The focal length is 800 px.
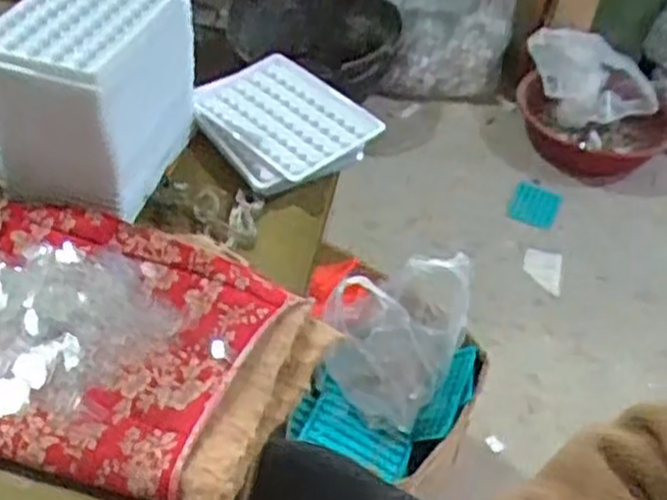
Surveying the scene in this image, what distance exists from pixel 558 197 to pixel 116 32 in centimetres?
135.5

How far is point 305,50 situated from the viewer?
209.7 centimetres

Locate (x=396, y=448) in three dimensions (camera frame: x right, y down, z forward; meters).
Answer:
(0.077, 0.243, 0.985)

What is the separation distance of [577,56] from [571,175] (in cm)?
26.8

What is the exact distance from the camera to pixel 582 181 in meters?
1.725

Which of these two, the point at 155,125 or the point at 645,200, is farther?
the point at 645,200

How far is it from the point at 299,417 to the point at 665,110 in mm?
1186

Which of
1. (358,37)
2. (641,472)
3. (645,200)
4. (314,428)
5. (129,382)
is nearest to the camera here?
(641,472)

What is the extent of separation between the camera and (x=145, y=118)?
0.522m

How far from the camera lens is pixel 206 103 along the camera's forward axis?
2.012 feet

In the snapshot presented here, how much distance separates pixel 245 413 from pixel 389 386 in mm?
547

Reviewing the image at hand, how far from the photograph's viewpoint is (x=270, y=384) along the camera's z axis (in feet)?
1.439

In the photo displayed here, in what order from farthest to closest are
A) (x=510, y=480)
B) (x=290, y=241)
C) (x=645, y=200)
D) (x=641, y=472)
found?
1. (x=645, y=200)
2. (x=510, y=480)
3. (x=290, y=241)
4. (x=641, y=472)

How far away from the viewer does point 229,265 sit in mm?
485

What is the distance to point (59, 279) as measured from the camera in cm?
46.6

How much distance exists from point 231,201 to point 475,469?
0.812 meters

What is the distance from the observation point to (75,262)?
477 millimetres

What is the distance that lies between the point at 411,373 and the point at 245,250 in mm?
475

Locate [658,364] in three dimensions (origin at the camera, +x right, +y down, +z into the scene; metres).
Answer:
(0.554, 0.196, 1.394)

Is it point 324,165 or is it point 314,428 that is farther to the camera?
point 314,428

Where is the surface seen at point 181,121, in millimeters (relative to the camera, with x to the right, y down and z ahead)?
(-110, -92, 574)

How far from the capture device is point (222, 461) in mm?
389

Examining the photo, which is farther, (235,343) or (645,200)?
(645,200)
